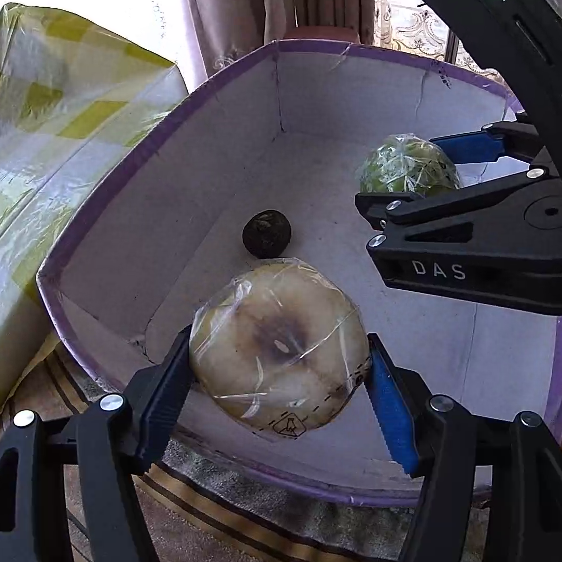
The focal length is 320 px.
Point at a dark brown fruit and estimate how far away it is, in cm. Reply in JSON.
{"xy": [267, 234], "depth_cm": 24.5}
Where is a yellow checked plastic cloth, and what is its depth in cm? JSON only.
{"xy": [19, 166], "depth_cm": 20.4}
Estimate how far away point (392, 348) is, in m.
0.21
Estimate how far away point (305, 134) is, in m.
0.35
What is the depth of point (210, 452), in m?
0.08
